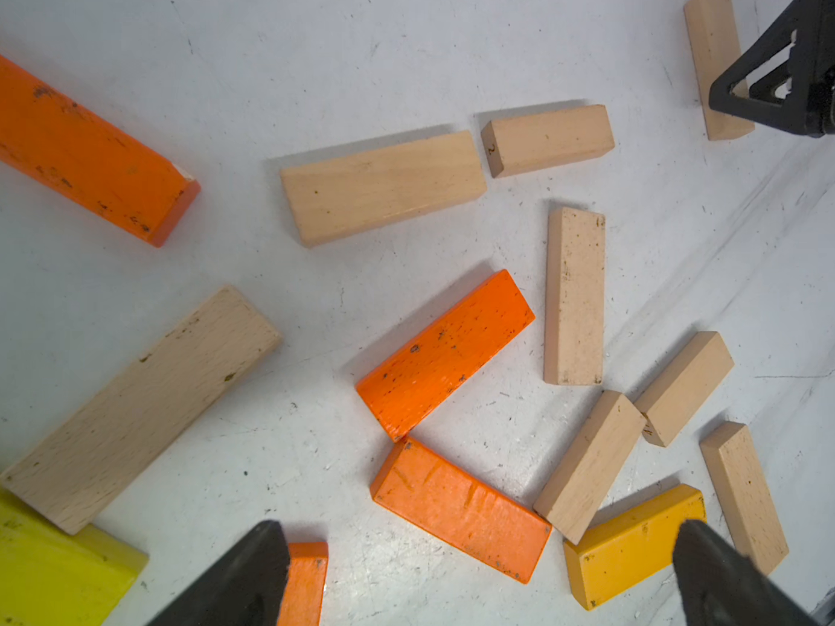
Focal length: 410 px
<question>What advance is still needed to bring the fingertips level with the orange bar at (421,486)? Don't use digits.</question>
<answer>seven centimetres</answer>
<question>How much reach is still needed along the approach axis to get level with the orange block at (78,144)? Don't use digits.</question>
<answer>nine centimetres</answer>
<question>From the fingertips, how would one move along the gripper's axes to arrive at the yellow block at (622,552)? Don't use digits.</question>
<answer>right by eight centimetres, down by twelve centimetres, forward by eight centimetres</answer>
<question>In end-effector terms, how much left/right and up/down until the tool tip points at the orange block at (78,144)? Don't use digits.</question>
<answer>left by fourteen centimetres, up by seven centimetres</answer>
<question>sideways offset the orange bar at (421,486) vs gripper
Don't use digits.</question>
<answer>left by two centimetres</answer>
